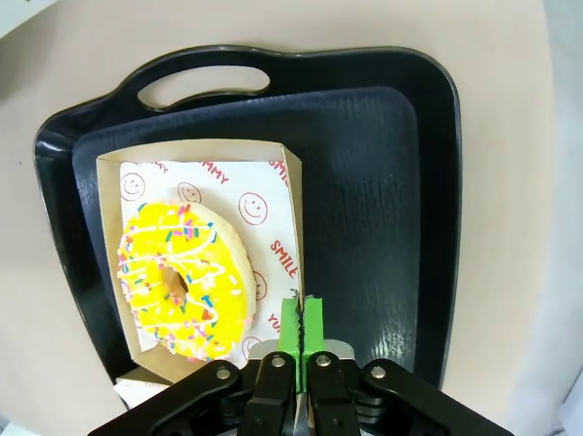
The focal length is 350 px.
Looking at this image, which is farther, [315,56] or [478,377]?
[478,377]

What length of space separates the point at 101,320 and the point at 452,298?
0.276 m

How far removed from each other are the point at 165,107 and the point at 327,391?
19.4cm

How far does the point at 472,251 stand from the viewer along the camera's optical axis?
0.215 meters

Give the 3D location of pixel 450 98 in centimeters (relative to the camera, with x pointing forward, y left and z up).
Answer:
(16.3, -8.2, 6.2)

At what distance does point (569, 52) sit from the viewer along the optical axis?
748 millimetres

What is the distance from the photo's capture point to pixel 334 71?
0.182m

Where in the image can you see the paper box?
[201, 150]

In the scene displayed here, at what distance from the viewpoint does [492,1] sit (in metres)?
0.162

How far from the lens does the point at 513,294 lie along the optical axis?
220mm

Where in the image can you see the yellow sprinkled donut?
[185,280]

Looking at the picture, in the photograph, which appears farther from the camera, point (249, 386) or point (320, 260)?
point (320, 260)

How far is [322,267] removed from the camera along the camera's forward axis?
0.759ft

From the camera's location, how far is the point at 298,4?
0.184 meters

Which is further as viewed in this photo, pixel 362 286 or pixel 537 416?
pixel 537 416

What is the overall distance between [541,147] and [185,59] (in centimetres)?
22.1

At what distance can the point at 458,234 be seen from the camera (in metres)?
0.185

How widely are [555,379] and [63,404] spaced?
1748mm

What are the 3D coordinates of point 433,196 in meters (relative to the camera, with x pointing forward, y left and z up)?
(0.196, -0.083, 0.013)
